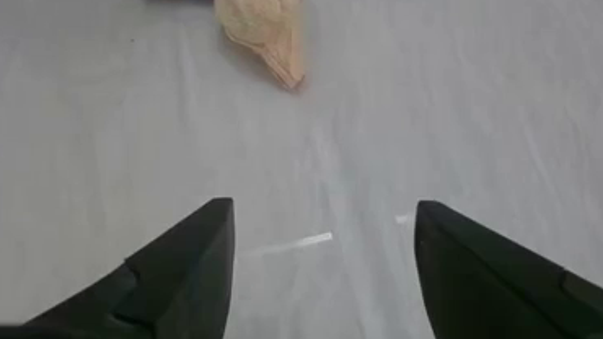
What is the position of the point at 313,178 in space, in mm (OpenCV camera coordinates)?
(6, 4, 264)

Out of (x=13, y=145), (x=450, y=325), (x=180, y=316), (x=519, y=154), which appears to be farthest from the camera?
(x=519, y=154)

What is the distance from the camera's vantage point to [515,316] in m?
0.074

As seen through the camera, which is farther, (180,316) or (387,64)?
(387,64)

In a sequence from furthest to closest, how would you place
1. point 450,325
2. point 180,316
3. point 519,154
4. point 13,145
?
point 519,154 → point 13,145 → point 450,325 → point 180,316

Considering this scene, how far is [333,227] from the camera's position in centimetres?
25.8

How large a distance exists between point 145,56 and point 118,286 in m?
0.230

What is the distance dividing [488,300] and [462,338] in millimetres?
12

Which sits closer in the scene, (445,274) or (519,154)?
(445,274)

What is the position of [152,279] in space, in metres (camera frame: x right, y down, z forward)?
(-0.020, 0.014, 0.070)

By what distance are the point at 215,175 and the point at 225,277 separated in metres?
0.170

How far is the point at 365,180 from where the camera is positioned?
26.7 cm

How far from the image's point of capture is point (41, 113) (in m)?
0.262

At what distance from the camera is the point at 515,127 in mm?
283

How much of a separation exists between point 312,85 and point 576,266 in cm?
15.6

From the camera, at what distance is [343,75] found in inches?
11.18

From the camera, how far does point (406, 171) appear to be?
0.270 metres

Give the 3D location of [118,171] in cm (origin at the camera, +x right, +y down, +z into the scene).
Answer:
(-8.9, 0.1, 25.6)

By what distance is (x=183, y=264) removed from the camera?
0.245 ft

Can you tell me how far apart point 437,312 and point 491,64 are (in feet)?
0.748

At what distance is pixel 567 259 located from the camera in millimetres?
263

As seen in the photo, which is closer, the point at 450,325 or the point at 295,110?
the point at 450,325
